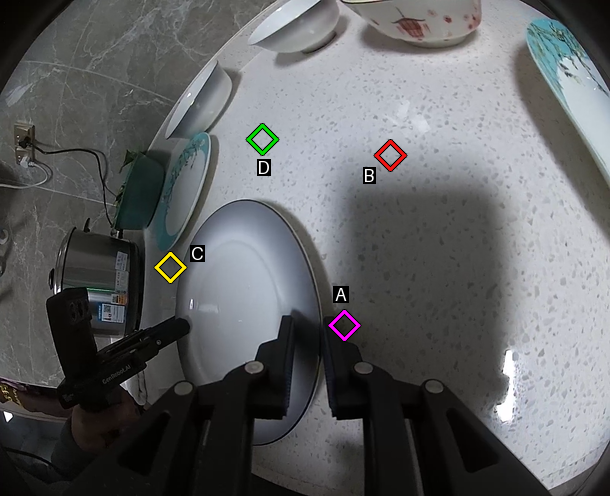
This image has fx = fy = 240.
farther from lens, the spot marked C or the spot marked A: The spot marked C
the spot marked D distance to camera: 0.205 meters
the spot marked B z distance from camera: 0.121 meters
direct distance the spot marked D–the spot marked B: 0.139 meters
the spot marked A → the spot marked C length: 0.288 meters
